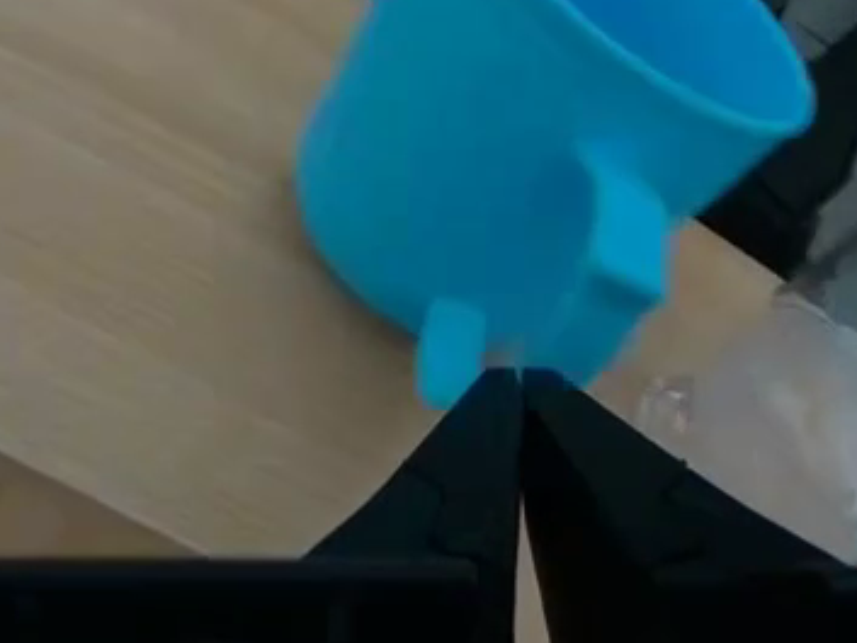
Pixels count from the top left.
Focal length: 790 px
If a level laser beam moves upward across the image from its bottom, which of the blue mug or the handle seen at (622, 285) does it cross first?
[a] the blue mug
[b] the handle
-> b
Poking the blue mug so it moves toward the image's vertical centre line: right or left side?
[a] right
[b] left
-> a
